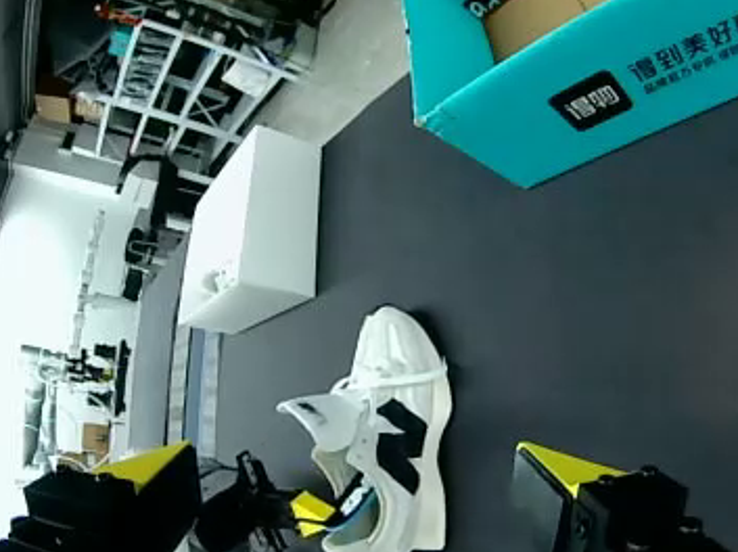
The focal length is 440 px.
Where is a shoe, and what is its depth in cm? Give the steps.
Location: (379, 423)
Endpoints: (314, 459), (448, 416)
Apparent size = sqrt((448 - 314)^2 + (459 - 416)^2) = 141 px
True size: about 14.7 cm
Depth = focal length * true size / apparent size = 440 * 14.7 / 141 = 45.9 cm
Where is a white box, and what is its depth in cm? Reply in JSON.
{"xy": [254, 224], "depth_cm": 68.5}
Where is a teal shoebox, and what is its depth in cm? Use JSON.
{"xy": [592, 74], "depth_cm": 25.8}
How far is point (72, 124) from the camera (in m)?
3.948
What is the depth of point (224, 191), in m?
0.870
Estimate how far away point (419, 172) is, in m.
0.574
